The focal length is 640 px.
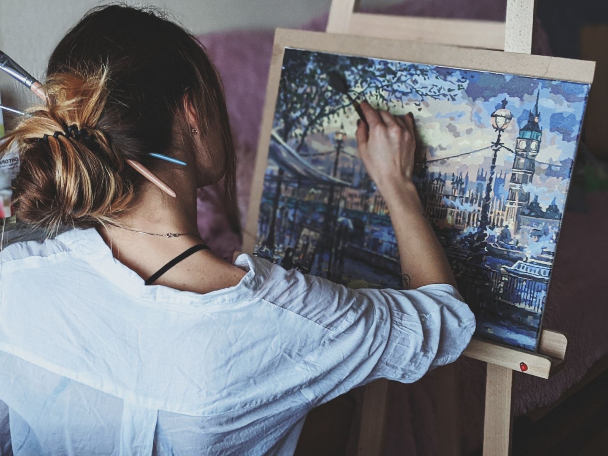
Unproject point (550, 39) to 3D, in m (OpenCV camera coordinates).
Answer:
(1.13, -0.87, 3.04)

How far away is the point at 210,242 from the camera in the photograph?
200 cm

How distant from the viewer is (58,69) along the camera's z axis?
2.64ft

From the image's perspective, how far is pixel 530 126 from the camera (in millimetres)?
1058

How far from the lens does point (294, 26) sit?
2287 mm

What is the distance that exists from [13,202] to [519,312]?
795mm

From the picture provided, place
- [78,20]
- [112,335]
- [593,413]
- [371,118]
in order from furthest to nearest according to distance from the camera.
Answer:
1. [593,413]
2. [78,20]
3. [371,118]
4. [112,335]

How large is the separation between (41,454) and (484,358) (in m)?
0.69

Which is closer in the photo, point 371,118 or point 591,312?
point 371,118

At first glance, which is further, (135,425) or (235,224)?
(235,224)

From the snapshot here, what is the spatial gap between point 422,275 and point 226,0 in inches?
58.3

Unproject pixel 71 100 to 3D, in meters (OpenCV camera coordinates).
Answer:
(-0.28, -0.15, 0.75)

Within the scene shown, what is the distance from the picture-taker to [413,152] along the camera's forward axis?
1.17m

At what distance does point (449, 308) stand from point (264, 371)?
289 mm

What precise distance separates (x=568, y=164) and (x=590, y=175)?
194 centimetres

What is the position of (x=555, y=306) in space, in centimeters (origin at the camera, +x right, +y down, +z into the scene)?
(71, 22, 187)

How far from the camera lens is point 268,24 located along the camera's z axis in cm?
225

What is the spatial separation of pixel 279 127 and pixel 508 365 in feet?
2.12

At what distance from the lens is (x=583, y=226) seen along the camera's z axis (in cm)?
250

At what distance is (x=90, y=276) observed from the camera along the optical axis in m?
0.78

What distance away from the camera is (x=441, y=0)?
2.33 meters

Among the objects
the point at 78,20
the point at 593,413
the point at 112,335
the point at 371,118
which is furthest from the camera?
the point at 593,413

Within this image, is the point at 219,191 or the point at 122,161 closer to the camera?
the point at 122,161
